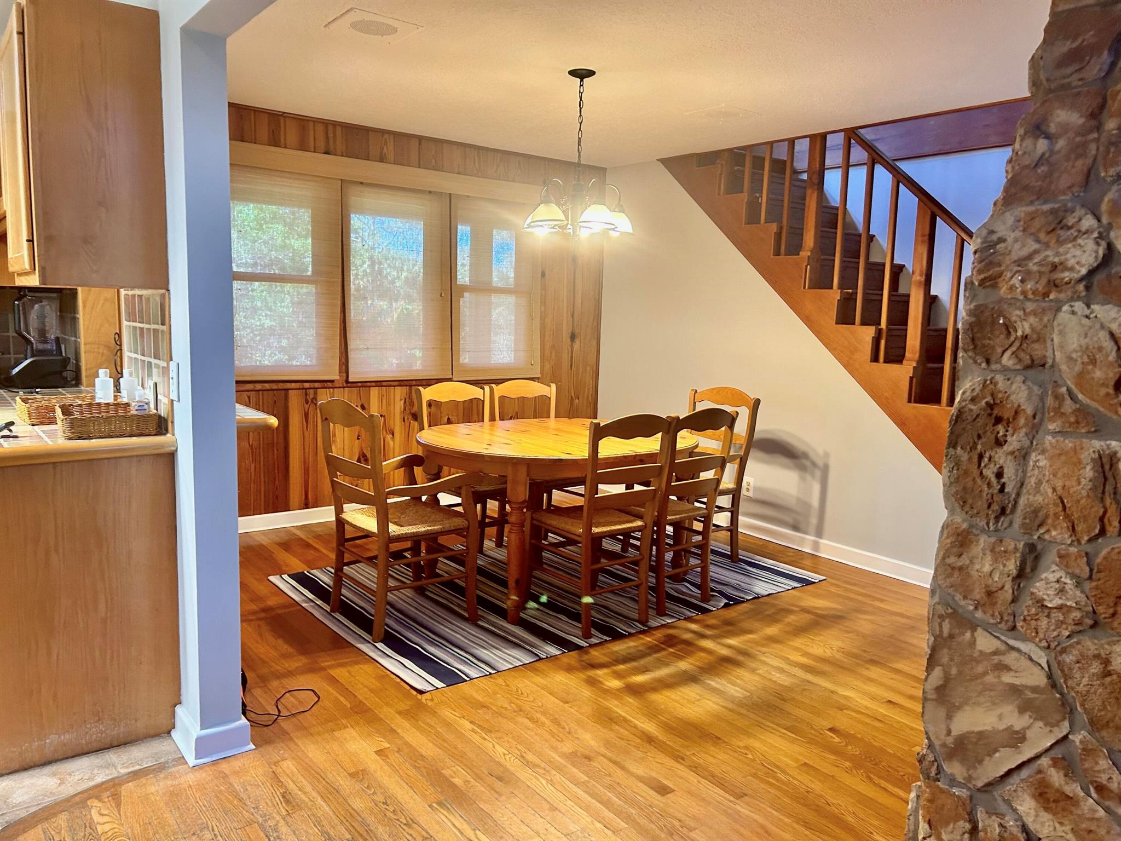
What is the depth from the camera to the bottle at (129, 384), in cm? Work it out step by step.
Edge pixels: (128, 368), (128, 401)
True span parallel to the image plane ≈ 11.0 cm
Apparent span = 401 - 368 = 33 px
Focal length ≈ 840 px
Depth = focal length × true span / apparent span = 840 × 11.0 / 33 = 280.0 cm
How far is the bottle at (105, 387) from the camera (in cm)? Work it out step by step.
Edge pixels: (104, 368), (104, 402)
True span parallel to the image plane ≈ 11.3 cm
Apparent span = 402 - 368 = 34 px
Depth = focal length × true span / apparent span = 840 × 11.3 / 34 = 279.2 cm
